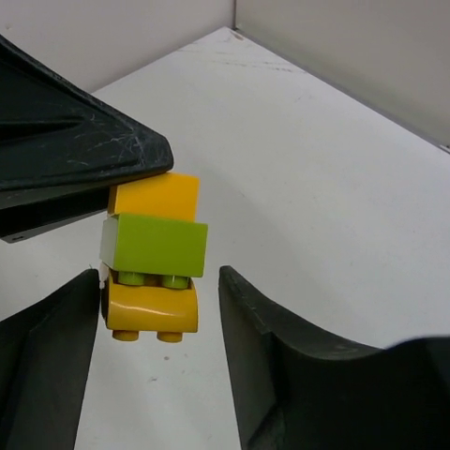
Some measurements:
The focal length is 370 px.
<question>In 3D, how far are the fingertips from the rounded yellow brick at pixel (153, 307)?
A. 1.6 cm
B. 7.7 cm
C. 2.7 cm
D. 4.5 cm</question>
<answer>C</answer>
